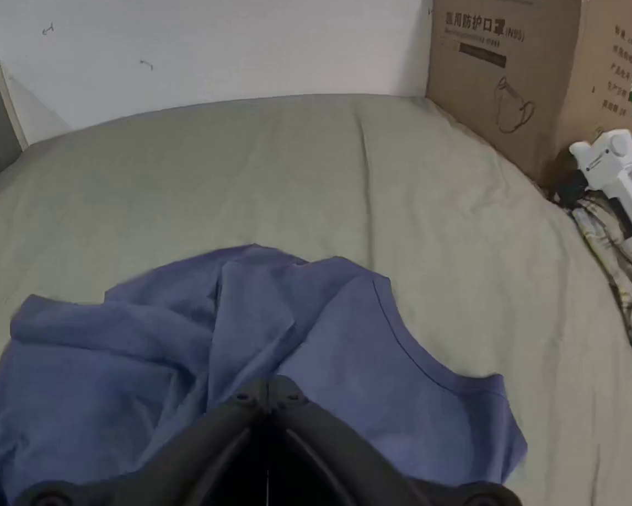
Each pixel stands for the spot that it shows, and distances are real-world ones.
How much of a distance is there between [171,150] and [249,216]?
328 millimetres

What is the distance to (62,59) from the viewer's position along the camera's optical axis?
0.669 m

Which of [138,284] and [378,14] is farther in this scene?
[378,14]

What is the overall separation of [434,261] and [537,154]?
0.425 metres

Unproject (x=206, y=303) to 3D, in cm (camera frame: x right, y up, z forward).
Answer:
(-10.3, -4.9, 28.3)

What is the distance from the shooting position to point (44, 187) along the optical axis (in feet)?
1.673

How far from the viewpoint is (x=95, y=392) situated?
0.700 feet

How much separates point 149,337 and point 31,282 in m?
0.254

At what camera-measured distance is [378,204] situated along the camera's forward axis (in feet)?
1.471

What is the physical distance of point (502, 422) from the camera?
20.6cm

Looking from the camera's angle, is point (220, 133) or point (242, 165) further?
point (220, 133)

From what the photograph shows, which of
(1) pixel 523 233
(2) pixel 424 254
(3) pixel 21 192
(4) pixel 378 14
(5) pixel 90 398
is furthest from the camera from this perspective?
(4) pixel 378 14

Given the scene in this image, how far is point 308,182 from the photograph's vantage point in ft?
1.606

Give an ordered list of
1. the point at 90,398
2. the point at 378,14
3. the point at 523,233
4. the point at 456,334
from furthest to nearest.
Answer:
the point at 378,14, the point at 523,233, the point at 456,334, the point at 90,398

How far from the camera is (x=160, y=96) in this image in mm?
855

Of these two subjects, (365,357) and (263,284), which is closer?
(365,357)

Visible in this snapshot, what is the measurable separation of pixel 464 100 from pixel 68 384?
1.029 metres

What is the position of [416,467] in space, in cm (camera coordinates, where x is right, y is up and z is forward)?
(8.1, -15.8, 19.4)

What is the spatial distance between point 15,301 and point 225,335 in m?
0.324

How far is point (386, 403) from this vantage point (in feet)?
0.766

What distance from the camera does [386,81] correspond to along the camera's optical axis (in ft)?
3.100

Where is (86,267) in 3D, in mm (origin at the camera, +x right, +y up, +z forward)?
(-301, -20, 337)

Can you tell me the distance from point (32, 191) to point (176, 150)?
0.367m
